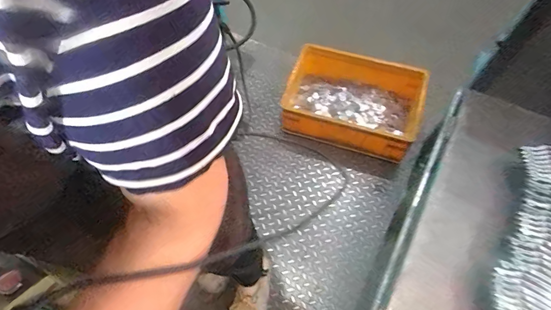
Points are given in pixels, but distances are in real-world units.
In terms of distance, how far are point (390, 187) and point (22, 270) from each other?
1.09 metres

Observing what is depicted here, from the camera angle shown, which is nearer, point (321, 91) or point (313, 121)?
point (313, 121)

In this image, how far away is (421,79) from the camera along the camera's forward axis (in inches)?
49.29

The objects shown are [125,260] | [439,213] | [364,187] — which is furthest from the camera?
[364,187]

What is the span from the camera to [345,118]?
1338 mm

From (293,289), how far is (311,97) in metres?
0.74

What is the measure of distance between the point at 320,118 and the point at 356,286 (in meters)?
0.58

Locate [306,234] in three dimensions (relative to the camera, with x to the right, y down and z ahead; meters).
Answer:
(0.106, 0.275, 1.182)

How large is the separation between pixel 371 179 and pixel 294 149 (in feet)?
1.01

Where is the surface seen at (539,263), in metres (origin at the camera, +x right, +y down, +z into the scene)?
(0.569, 0.234, 0.738)

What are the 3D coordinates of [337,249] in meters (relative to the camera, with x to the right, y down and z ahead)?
(0.211, 0.320, 1.164)

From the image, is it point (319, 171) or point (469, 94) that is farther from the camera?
point (319, 171)

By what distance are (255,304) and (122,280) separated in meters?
0.91

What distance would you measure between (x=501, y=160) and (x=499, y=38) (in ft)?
1.08

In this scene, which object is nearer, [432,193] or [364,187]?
[432,193]

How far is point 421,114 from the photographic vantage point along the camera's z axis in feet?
4.28

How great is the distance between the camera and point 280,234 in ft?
3.87

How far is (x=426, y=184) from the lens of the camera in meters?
0.94

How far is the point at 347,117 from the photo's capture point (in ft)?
4.39

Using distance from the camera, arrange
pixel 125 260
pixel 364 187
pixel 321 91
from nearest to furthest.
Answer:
pixel 125 260 < pixel 364 187 < pixel 321 91

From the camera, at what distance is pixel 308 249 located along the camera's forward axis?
1.16 metres

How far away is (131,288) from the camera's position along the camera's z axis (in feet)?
0.76

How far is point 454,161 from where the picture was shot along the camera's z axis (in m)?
1.00
